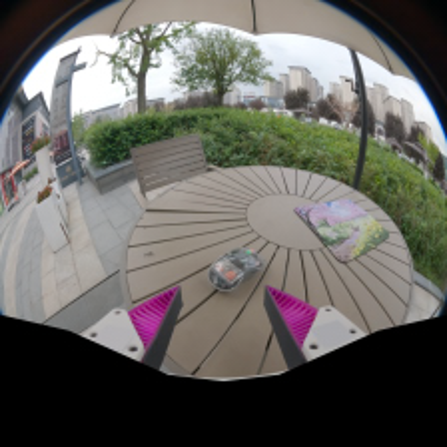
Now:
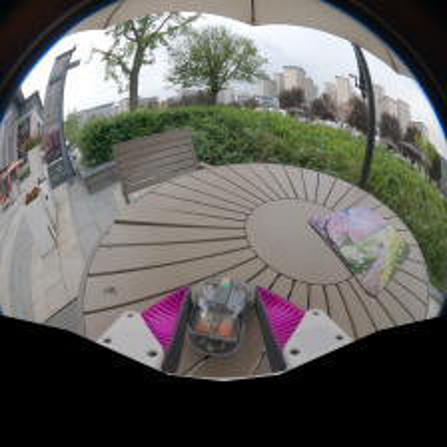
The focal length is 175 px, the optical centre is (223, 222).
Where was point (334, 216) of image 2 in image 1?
[316, 206]
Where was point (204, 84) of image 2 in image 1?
[210, 86]
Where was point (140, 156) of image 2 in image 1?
[156, 159]
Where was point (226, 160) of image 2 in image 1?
[233, 162]
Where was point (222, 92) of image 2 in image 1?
[228, 94]
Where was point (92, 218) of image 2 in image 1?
[105, 216]
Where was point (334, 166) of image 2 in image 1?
[333, 167]
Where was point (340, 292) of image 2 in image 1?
[314, 257]
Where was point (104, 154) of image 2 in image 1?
[114, 156]
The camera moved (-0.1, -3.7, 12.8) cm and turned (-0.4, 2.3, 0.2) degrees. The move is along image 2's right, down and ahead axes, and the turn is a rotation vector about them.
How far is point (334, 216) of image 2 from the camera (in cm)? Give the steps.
In image 1: (316, 206)
Lens distortion: too large to triangulate
Depth ~ 34.6 cm
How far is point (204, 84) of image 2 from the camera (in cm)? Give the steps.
In image 1: (210, 86)
Lens distortion: too large to triangulate
Depth ~ 484.6 cm
